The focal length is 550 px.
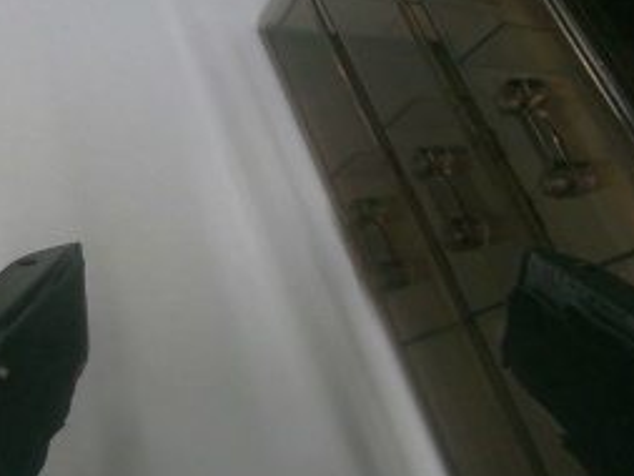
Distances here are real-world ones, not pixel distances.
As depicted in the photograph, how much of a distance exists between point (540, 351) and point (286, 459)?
0.101 meters

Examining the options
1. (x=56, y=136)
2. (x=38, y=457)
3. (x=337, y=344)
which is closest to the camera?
(x=38, y=457)

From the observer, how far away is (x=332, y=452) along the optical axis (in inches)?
6.97

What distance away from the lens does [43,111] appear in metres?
0.172

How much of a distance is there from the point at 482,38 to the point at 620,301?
11.1 cm

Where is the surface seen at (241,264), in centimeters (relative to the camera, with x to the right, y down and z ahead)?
(-2.7, 0.9, 18.9)

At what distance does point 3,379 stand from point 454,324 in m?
0.151

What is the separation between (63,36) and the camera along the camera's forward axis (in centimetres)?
18.8

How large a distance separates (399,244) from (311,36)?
0.303ft

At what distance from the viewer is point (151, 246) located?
17.3cm

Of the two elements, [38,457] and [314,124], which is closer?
[38,457]

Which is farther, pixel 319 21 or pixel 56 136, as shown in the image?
pixel 319 21

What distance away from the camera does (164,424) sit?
15.1 cm

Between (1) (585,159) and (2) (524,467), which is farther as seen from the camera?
(2) (524,467)

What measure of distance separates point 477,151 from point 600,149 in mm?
33

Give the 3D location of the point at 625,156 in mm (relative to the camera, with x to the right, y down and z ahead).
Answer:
(74, -20, 144)

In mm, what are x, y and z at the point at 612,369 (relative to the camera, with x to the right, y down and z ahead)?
(38, 17, 77)

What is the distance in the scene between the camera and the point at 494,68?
16.5cm

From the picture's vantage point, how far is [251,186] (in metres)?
0.206

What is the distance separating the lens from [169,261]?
0.174 m

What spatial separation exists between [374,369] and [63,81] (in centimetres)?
15.0

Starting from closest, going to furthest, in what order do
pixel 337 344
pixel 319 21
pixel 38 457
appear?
pixel 38 457 → pixel 337 344 → pixel 319 21

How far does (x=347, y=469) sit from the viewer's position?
6.98 inches
